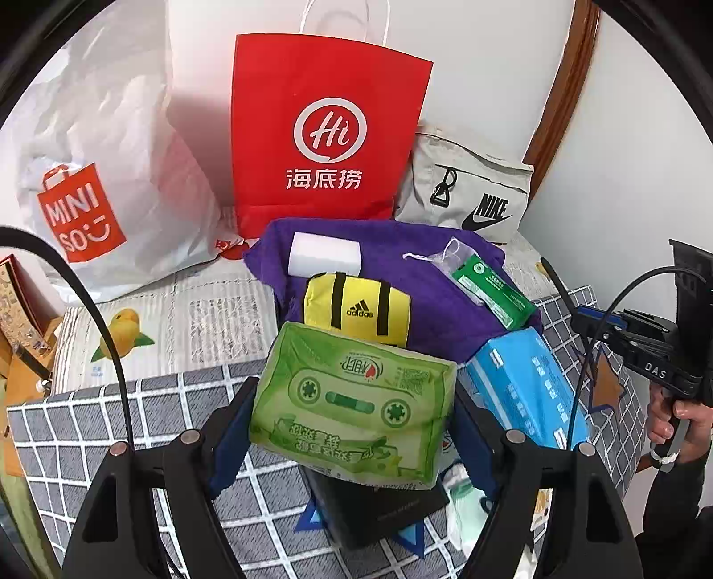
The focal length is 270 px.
[INFO] the surface at (359, 230) camera distance: 36 centimeters
[INFO] the surface at (403, 255) camera distance: 39 centimeters
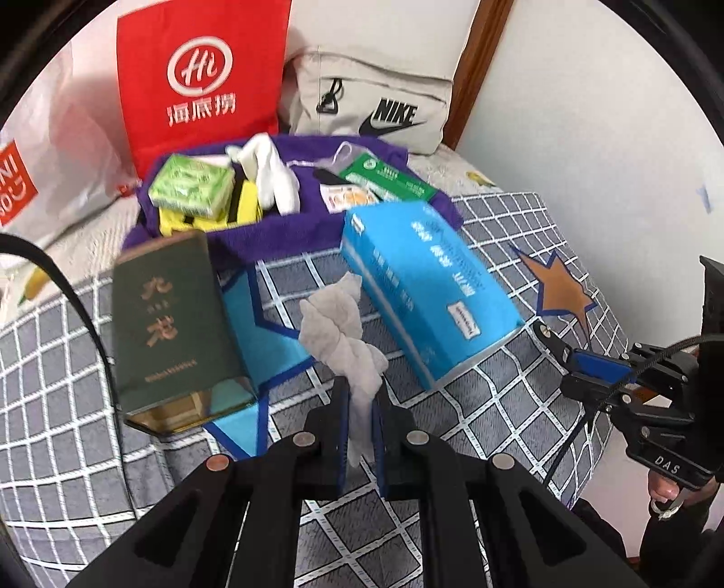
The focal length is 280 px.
[INFO] the surface at (291, 184) camera distance: 23 centimeters
[INFO] the surface at (559, 169) camera distance: 45 centimeters
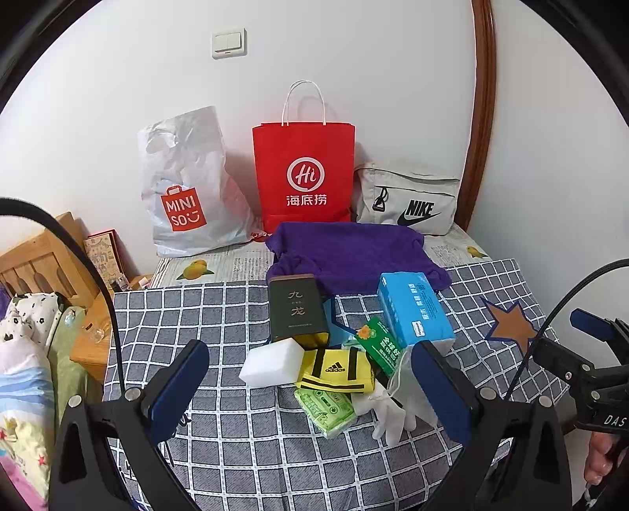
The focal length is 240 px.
[INFO] the surface at (400, 263) camera distance: 51 centimeters
[INFO] the surface at (206, 432) camera distance: 25 centimeters
